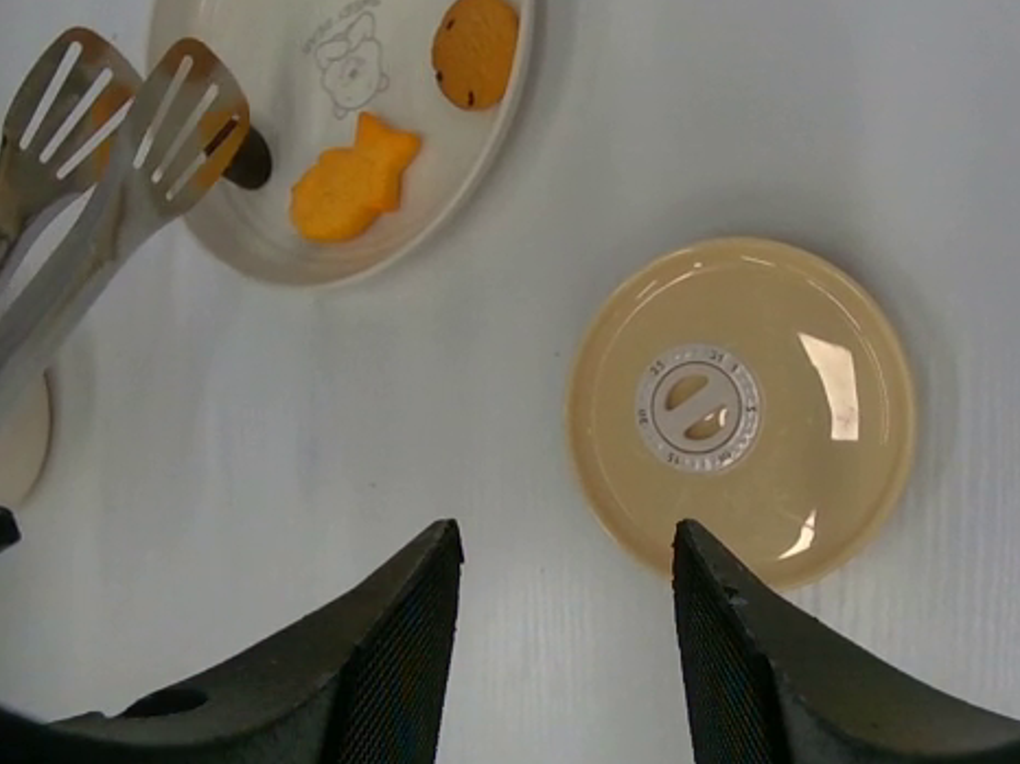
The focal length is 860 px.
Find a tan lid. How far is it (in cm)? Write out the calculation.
Pixel: (740, 399)
Edges: (572, 388), (913, 432)
Size in pixels = sqrt((913 - 572)^2 + (432 - 388)^2) = 344 px
True size ≈ 11.3 cm
Depth = focal length * true size / size in pixels = 860 * 11.3 / 344 = 28.2 cm
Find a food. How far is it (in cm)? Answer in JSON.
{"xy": [478, 36], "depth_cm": 31.8}
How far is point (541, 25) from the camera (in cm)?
31.8
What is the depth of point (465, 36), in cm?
32.1
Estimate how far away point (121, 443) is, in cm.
43.0
